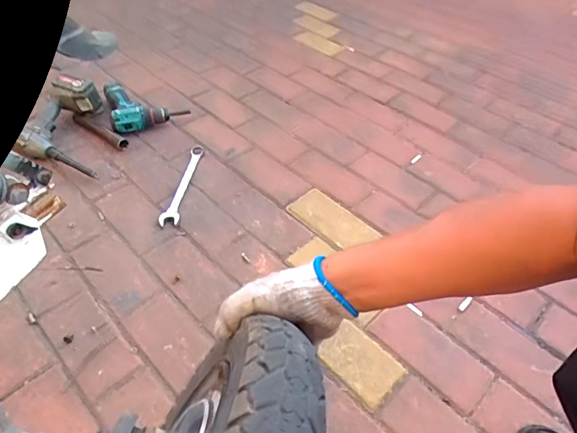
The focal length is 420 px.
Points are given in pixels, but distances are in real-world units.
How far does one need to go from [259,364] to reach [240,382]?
0.018 metres

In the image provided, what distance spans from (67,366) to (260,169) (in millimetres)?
560

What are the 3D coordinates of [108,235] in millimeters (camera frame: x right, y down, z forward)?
(-367, 39, 853)

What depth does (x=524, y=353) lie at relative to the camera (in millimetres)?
687

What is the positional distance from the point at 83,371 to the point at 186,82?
0.930 metres

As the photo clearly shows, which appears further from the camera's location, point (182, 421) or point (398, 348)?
point (398, 348)

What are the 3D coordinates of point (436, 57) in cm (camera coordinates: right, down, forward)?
(47.9, -51.3, 135.3)

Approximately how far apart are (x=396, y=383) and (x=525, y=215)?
0.397 meters

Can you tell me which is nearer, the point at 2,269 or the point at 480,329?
the point at 2,269

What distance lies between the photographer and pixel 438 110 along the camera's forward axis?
1168 millimetres

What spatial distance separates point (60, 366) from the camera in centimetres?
66.1

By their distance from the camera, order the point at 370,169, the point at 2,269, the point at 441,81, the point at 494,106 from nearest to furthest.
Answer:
the point at 2,269
the point at 370,169
the point at 494,106
the point at 441,81

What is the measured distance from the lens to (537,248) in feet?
1.142

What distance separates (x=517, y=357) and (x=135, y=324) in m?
0.639

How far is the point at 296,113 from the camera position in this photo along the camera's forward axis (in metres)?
1.142

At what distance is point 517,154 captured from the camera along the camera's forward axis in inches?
40.99

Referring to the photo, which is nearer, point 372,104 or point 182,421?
point 182,421

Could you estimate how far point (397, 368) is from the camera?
672mm

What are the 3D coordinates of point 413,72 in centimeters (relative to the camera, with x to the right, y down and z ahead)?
(38.3, -44.0, 127.9)

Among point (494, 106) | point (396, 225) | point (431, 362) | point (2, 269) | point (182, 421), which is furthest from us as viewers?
point (494, 106)

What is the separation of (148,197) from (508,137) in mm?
888

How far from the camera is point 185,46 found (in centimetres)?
144.1

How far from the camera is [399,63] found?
4.320ft
